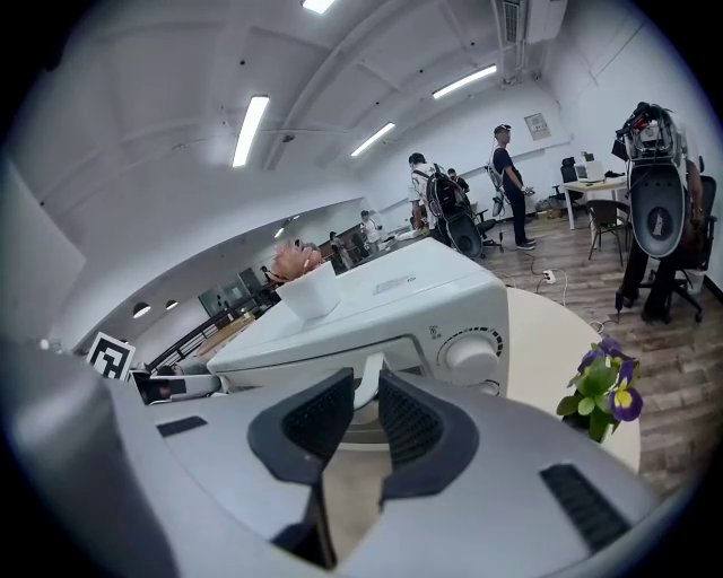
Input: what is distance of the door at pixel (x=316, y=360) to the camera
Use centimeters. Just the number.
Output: 14.5
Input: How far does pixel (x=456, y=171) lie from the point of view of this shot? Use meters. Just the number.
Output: 3.321
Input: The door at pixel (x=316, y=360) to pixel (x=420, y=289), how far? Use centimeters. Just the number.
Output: 11.1
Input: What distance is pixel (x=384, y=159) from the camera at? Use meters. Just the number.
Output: 4.107
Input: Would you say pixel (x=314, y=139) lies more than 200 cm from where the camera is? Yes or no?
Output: yes
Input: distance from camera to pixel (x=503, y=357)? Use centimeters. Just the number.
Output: 11.2
